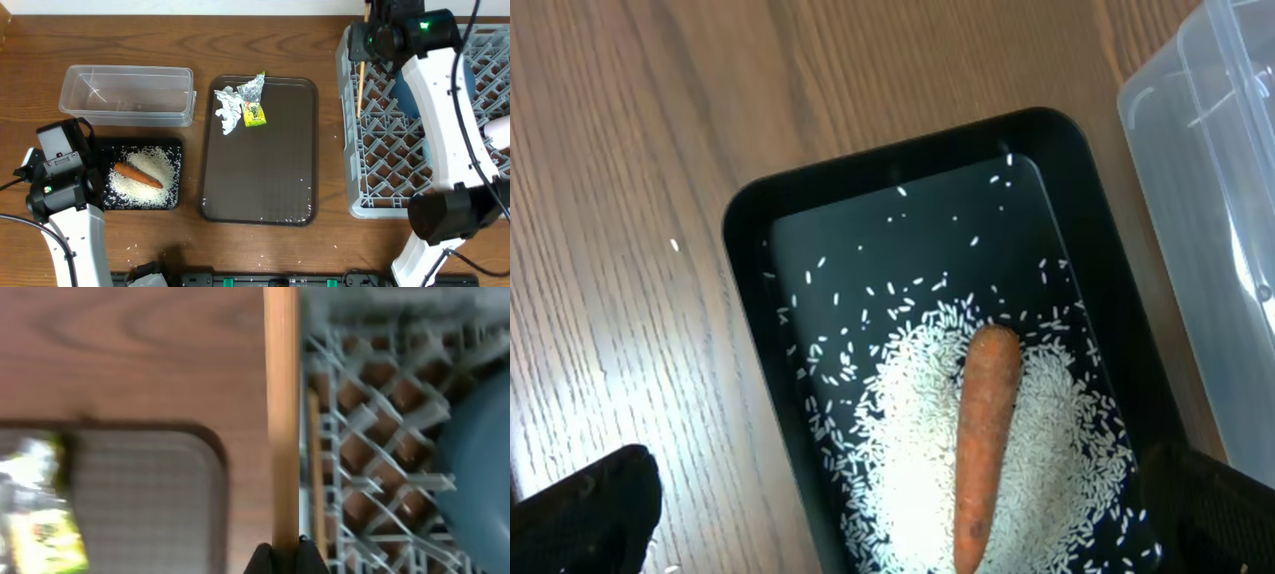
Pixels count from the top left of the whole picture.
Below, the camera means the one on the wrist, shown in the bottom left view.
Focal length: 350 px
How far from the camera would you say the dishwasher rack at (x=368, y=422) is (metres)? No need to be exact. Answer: 0.34 metres
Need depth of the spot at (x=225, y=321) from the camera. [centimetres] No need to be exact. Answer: 38 centimetres
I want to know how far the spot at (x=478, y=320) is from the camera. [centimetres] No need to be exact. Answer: 32 centimetres
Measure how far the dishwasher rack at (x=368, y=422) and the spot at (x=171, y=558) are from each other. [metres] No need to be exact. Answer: 0.23 metres
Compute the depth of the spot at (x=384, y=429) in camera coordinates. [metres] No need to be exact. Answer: 0.34 metres
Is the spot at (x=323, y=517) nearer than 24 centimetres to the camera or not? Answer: No
